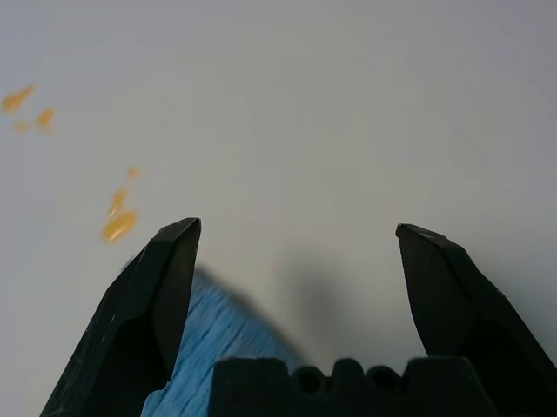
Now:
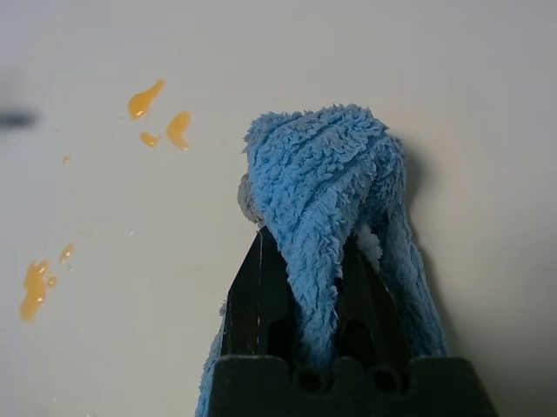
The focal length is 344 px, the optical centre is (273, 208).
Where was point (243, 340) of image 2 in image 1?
on the gripper
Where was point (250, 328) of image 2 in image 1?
on the gripper
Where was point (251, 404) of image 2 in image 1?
on the gripper
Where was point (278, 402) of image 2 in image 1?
on the gripper
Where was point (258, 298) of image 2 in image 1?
on the gripper
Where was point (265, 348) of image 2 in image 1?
on the gripper
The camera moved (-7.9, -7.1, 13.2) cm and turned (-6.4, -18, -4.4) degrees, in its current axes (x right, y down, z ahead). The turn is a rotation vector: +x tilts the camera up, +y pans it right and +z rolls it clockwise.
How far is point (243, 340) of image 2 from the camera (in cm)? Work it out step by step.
Same point in image 1: it moves with the camera, so can't triangulate
Estimated depth ≈ 7.8 cm
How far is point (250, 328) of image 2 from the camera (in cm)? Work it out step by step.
Same point in image 1: it moves with the camera, so can't triangulate
Estimated depth ≈ 7.9 cm
